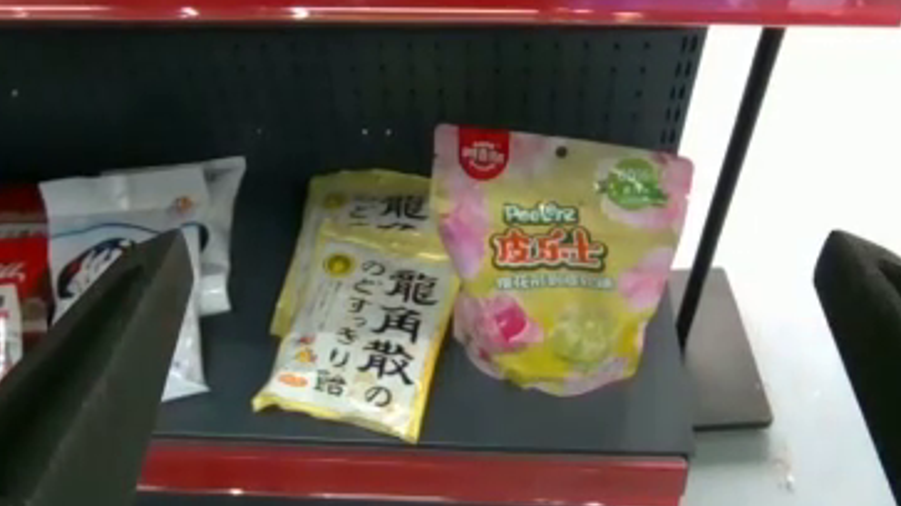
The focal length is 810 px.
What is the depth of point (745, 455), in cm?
113.3
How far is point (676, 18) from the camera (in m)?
0.292
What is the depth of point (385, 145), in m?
0.769
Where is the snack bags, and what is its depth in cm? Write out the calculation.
Location: (366, 326)
Edge pixels: (299, 309), (440, 346)
Apparent size = √((440 − 299)² + (346 − 309)²) = 146 px
True size ≈ 12.1 cm
Depth = focal length × true size ÷ apparent size = 810 × 12.1 ÷ 146 = 67.1 cm
